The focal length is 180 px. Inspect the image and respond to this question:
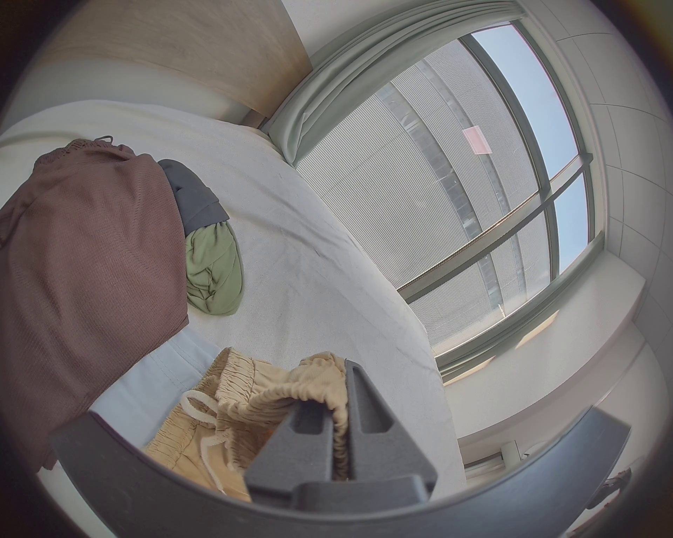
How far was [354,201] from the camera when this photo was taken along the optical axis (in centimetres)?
118.4

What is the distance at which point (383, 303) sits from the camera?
87.7cm

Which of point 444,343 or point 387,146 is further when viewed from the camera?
point 444,343

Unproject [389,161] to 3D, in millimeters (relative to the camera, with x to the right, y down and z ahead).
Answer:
(347, -697, 1046)

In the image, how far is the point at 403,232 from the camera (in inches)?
50.60

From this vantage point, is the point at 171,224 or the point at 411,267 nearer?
the point at 171,224

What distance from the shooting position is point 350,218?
48.94 inches

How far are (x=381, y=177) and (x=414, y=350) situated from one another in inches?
41.93

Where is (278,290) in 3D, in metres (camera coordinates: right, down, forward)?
(-0.111, 0.041, 0.338)

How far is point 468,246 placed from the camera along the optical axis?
127.3 cm

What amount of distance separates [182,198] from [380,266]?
4.456 ft

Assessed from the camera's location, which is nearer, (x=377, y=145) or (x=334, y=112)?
(x=334, y=112)

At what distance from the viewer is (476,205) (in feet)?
3.73

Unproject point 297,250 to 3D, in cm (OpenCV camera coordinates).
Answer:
(-10.3, -5.1, 48.0)

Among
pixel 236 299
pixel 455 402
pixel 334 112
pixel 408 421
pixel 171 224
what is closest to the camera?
pixel 171 224

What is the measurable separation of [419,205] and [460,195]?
1.095 feet

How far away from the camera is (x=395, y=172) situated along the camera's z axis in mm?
1080

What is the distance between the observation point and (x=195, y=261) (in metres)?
0.20

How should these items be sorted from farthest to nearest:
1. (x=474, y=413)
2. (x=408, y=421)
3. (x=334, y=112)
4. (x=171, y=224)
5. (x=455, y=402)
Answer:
(x=455, y=402)
(x=474, y=413)
(x=334, y=112)
(x=408, y=421)
(x=171, y=224)

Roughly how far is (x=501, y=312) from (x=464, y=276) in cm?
79.4

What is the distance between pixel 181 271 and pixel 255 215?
256mm

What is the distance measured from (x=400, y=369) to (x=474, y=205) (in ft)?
4.30

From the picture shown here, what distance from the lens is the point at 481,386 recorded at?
1.29 m
